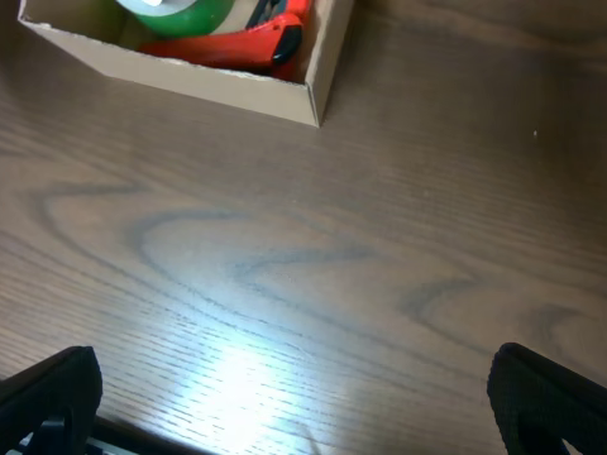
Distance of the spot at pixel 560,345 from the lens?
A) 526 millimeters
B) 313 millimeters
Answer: B
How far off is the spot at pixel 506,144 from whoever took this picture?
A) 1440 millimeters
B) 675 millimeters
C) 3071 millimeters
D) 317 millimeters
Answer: D
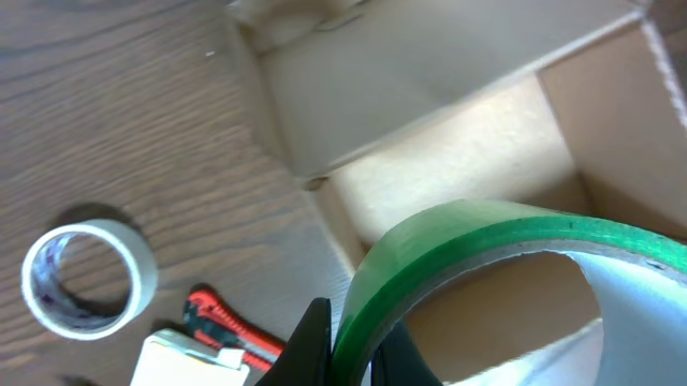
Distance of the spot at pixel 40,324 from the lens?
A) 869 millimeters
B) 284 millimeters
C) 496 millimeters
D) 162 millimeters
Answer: B
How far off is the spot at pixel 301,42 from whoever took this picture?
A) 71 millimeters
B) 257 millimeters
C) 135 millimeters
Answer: B
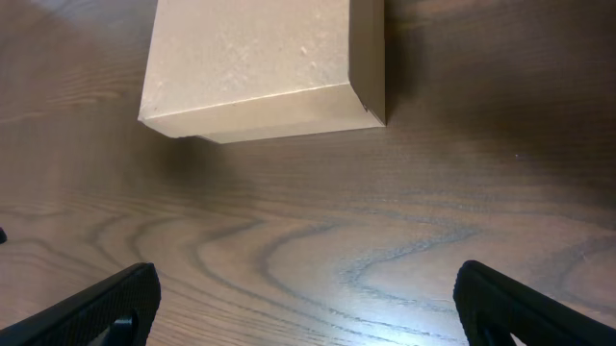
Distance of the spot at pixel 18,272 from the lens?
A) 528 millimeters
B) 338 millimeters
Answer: A
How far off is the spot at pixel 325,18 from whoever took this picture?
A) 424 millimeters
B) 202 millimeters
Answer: B
